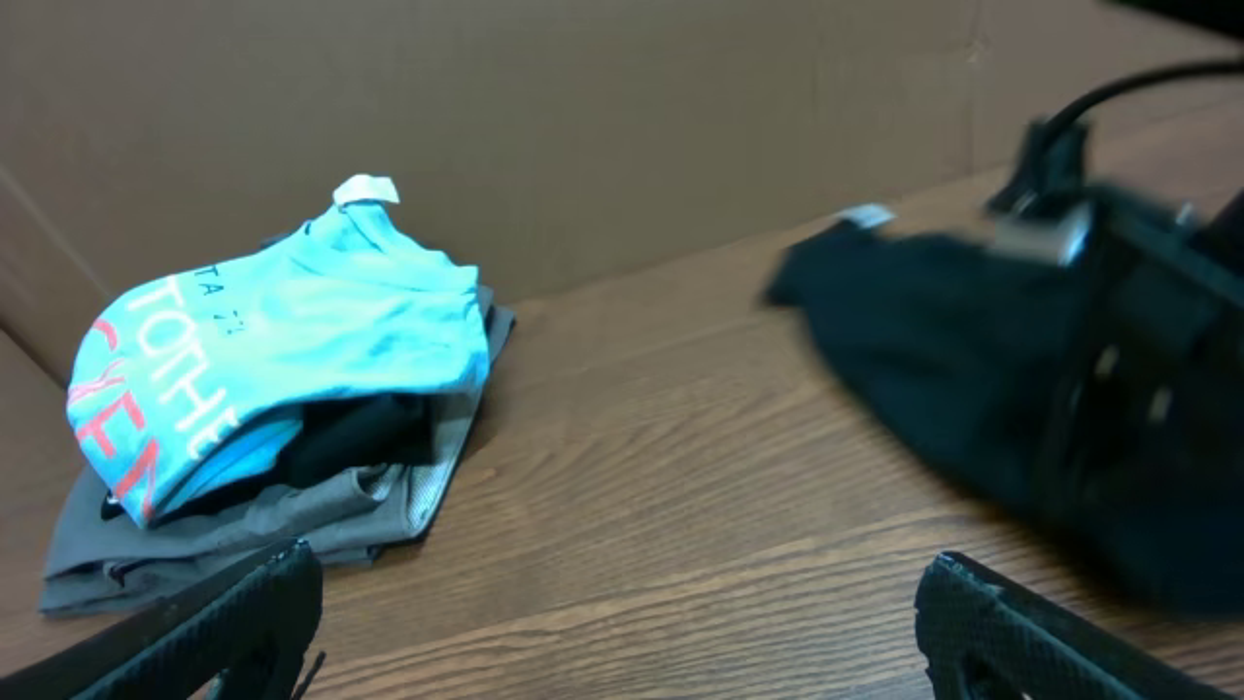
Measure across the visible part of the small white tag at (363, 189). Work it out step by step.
True span ≈ 3.9 cm
Endpoints: (336, 190), (393, 188)
Apparent span = √((393 - 336)² + (190 - 188)²) = 57 px
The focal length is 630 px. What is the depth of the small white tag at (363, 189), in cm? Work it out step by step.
Depth = focal length · true span / apparent span = 630 · 3.9 / 57 = 43.1 cm
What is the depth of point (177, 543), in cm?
35.5
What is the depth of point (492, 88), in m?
0.517
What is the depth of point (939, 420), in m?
0.335
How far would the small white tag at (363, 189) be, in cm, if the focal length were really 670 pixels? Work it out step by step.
Depth = focal length · true span / apparent span = 670 · 3.9 / 57 = 45.8 cm
